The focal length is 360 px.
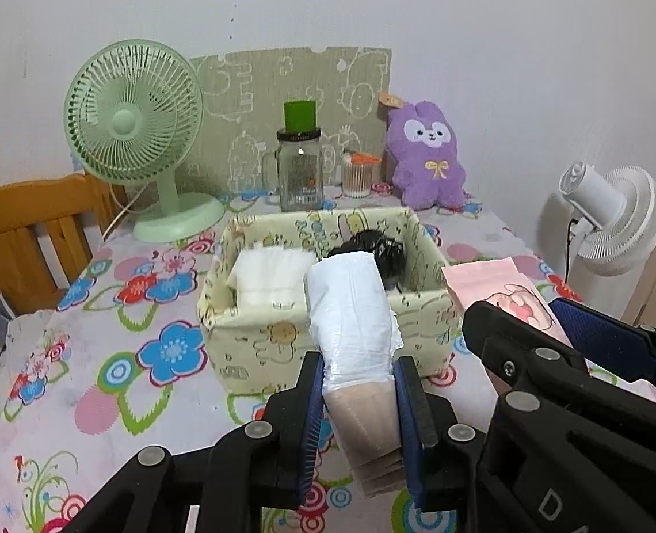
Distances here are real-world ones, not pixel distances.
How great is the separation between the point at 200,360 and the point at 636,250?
2.673ft

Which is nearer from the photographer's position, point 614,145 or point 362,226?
point 362,226

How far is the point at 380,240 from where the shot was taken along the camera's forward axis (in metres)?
0.34

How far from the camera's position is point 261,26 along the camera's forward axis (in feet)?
1.75

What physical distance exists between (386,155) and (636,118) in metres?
0.81

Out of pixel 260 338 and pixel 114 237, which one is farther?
pixel 114 237

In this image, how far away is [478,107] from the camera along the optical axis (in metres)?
0.66

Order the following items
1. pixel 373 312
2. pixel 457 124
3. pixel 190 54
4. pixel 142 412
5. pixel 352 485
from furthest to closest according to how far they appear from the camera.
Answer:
pixel 457 124 → pixel 190 54 → pixel 142 412 → pixel 352 485 → pixel 373 312

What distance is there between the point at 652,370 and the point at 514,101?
0.77 m

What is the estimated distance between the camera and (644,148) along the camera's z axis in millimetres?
733

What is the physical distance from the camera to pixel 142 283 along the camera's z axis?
440 millimetres

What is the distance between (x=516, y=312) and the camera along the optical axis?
126 mm

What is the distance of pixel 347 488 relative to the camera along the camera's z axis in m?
0.22

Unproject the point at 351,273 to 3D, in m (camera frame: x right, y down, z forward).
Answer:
(0.009, 0.003, 0.135)

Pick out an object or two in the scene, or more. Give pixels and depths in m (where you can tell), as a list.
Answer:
- cotton swab box (359,175): 0.630 m
- green desk fan (134,124): 0.392 m
- pale yellow fabric basket (237,331): 0.238 m
- wooden headboard (2,239)
- white folded cloth (269,276): 0.284 m
- purple plush (427,158): 0.579 m

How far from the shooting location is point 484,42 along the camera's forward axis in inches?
22.78

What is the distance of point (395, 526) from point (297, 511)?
0.223 feet

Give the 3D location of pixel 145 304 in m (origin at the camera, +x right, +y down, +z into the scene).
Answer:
(-0.228, 0.046, 0.399)
